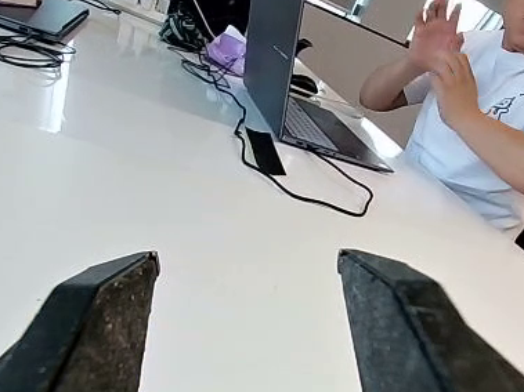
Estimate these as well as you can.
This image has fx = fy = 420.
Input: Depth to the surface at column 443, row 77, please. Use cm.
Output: 80 cm
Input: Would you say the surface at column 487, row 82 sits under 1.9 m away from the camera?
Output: yes
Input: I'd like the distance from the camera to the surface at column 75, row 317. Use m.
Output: 0.06 m
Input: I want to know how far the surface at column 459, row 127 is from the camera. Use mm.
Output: 782 mm
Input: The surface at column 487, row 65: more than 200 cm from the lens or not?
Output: no
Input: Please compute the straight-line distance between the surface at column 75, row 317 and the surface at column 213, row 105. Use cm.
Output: 70 cm
